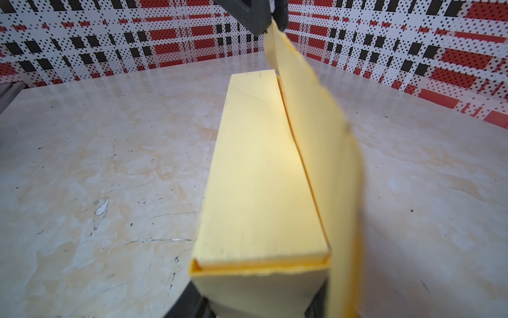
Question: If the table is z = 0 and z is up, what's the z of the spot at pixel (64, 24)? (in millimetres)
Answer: 95 millimetres

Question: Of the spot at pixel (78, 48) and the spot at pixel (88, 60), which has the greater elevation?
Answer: the spot at pixel (78, 48)

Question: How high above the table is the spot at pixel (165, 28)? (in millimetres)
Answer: 75 millimetres

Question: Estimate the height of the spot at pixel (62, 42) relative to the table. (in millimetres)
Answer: 64 millimetres

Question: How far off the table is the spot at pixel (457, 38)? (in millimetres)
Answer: 92 millimetres

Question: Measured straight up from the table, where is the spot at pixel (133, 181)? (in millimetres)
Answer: 0 millimetres

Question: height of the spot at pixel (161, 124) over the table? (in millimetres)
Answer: 0 millimetres

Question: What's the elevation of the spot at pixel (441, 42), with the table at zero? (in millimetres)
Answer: 82 millimetres

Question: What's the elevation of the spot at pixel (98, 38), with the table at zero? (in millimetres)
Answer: 66 millimetres

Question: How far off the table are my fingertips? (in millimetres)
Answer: 57 millimetres

